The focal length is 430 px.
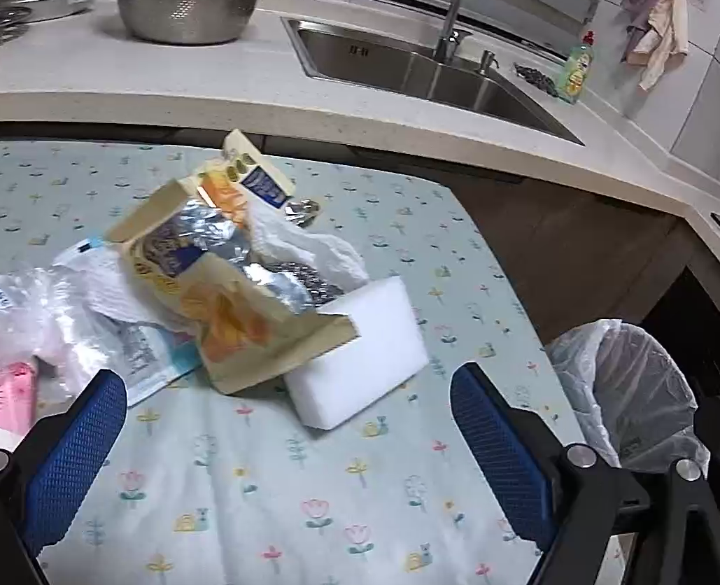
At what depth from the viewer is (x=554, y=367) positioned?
1.348 ft

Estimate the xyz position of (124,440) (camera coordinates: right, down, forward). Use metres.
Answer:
(-0.140, 0.096, 0.225)

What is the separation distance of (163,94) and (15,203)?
20.4 cm

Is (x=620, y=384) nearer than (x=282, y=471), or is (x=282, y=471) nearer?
(x=282, y=471)

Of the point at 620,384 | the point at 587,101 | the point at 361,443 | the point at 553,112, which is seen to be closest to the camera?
the point at 361,443

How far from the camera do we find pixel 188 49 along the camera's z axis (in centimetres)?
52.4

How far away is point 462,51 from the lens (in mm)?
995

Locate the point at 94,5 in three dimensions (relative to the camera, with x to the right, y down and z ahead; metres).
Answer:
(-0.541, -0.604, 0.631)

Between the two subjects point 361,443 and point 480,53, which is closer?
point 361,443

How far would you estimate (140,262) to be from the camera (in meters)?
0.220

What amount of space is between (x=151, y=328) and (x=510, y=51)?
121.2 cm

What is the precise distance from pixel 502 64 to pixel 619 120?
0.387 meters

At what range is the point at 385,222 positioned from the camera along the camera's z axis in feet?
1.516

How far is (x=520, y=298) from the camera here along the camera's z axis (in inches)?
35.52

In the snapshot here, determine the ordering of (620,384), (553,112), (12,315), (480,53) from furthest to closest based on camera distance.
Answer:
(480,53) > (553,112) > (620,384) > (12,315)

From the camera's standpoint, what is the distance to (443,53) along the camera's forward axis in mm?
897

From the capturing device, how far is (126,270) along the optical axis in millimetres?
246

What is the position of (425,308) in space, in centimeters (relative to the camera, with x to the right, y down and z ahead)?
(5.9, 1.5, 38.6)

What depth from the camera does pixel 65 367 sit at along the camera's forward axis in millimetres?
204

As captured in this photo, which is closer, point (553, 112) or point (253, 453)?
point (253, 453)

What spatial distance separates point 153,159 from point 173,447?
335 millimetres

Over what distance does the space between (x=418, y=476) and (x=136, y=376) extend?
19.4cm
